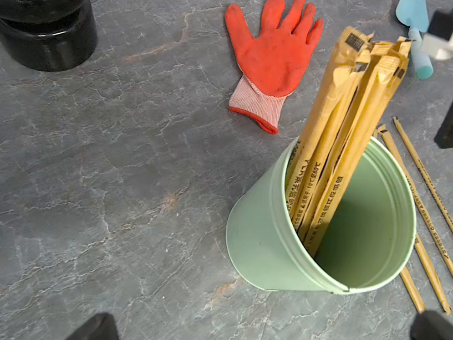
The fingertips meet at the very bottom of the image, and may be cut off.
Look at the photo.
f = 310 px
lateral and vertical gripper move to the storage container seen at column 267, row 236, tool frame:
right 6 millimeters; down 52 millimeters
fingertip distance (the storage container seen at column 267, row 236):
113 millimeters
